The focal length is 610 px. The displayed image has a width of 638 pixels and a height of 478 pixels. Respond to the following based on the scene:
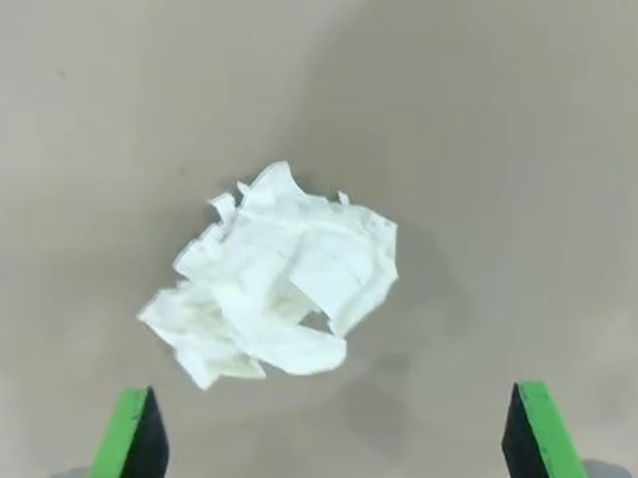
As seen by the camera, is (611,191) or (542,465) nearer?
(542,465)

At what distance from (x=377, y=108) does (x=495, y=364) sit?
0.304ft

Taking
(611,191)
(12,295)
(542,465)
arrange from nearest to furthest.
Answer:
(542,465) < (611,191) < (12,295)

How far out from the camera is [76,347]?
206 mm

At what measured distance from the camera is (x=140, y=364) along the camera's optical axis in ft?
0.68

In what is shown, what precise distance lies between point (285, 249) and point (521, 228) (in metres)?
0.07

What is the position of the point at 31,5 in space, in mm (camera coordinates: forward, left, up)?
(153, 83, 66)

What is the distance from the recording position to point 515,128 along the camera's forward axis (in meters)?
0.16

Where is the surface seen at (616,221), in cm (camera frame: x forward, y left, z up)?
(16.4, -8.6, 0.6)

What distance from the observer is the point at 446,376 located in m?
0.20

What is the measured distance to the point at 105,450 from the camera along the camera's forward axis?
0.12 m

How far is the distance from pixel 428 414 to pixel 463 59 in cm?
12.0

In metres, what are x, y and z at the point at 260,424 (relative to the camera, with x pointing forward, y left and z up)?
(0.214, 0.022, -0.066)

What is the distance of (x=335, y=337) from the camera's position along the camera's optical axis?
160mm

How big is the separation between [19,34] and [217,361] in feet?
0.37

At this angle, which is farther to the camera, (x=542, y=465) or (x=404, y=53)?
(x=404, y=53)

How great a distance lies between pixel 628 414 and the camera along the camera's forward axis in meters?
0.20

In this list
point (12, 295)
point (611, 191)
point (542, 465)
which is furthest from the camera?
point (12, 295)

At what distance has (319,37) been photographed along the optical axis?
0.494ft

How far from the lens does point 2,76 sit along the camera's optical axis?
16.3 cm

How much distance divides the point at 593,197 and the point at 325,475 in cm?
14.2

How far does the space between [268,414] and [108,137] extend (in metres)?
0.11

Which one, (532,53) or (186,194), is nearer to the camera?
(532,53)
